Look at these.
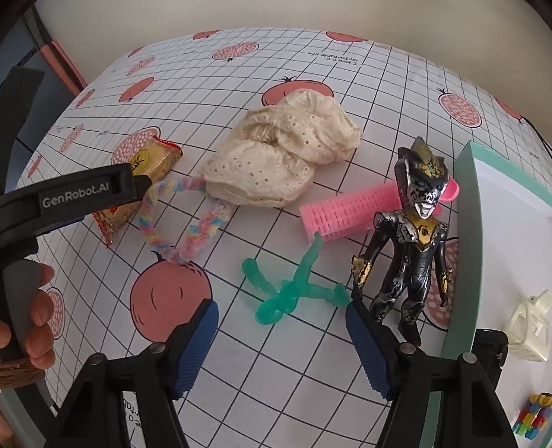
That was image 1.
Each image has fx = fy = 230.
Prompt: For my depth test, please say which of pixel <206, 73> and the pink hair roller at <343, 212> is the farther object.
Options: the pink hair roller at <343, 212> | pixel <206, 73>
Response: pixel <206, 73>

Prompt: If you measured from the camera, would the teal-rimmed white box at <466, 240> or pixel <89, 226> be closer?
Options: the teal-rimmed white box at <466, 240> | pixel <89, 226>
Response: the teal-rimmed white box at <466, 240>

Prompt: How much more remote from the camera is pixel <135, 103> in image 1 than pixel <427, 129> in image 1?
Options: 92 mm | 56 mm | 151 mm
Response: 92 mm

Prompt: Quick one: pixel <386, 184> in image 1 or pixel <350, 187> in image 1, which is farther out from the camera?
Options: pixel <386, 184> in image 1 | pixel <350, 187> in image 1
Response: pixel <350, 187> in image 1

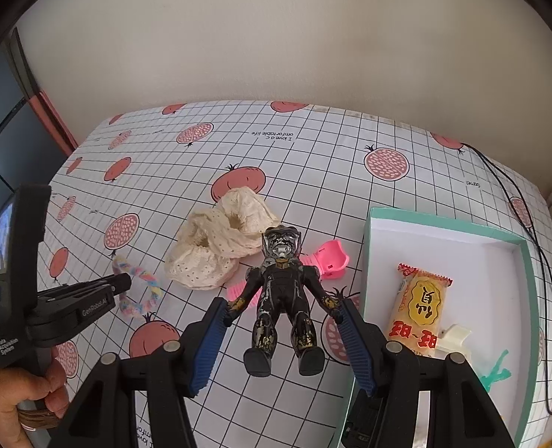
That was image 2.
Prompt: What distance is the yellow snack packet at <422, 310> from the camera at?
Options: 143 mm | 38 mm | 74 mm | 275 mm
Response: 143 mm

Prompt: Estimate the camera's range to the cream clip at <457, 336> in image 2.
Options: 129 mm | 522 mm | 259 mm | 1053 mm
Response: 129 mm

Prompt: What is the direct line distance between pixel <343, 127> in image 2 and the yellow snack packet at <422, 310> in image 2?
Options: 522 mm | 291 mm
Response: 291 mm

